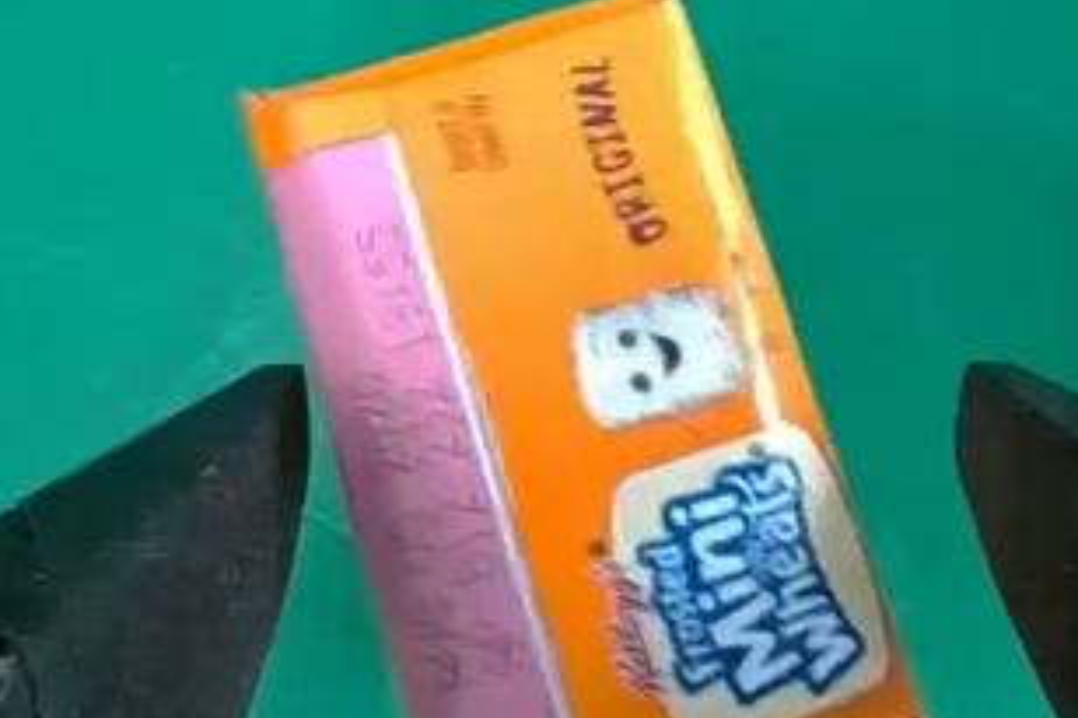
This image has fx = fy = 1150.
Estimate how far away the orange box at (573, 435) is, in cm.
10.0
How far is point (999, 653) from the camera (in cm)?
21.8
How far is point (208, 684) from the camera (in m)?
0.083
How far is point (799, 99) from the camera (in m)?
0.240
